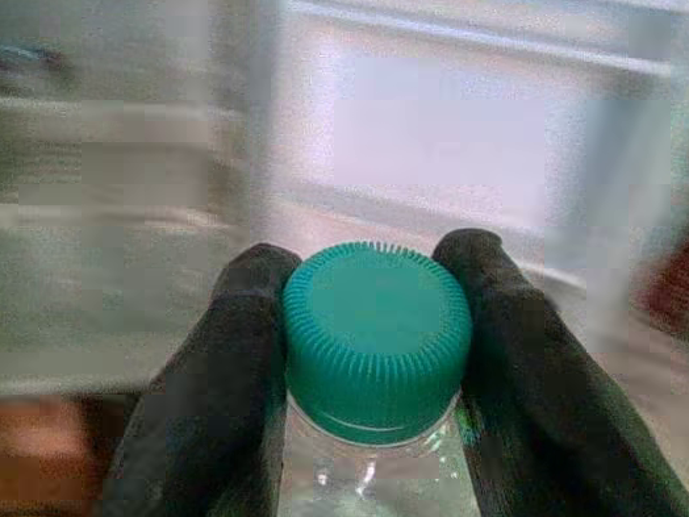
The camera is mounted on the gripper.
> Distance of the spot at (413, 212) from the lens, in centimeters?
58.3 cm.
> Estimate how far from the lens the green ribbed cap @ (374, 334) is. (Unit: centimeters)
7.6 cm.
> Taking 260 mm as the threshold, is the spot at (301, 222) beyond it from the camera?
Yes.
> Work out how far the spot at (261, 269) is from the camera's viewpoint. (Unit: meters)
0.086 m.
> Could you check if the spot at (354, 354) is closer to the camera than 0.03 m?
No.
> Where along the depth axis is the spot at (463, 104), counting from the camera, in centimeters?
52.0 cm.
